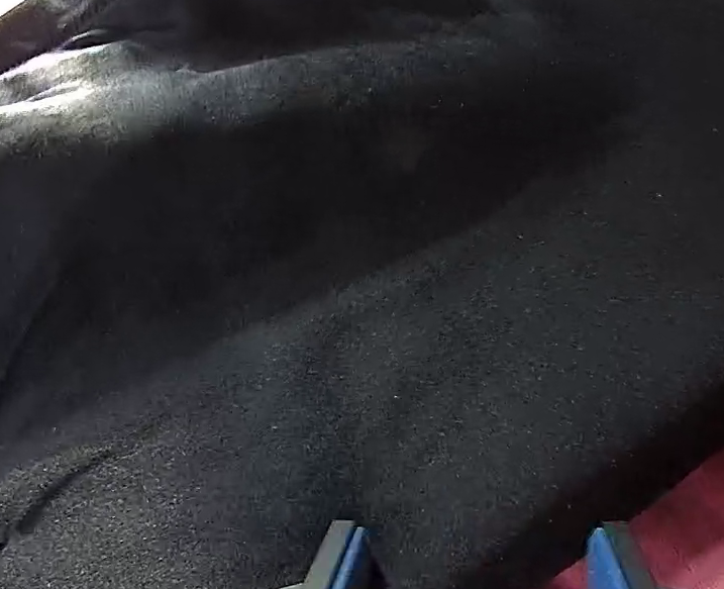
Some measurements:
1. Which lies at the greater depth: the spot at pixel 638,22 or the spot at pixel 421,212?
the spot at pixel 638,22
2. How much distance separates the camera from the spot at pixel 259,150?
5.9 inches
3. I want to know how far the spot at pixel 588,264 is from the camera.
5.5 inches
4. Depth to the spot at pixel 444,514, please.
4.2 inches
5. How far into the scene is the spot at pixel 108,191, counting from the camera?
5.7 inches
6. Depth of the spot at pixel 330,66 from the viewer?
6.5 inches
